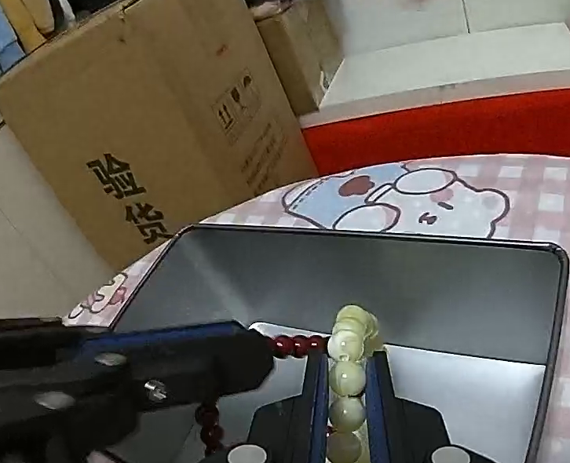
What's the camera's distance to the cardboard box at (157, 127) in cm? about 76.0 cm
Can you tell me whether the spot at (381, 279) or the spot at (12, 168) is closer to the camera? the spot at (381, 279)
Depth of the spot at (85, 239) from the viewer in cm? about 106.9 cm
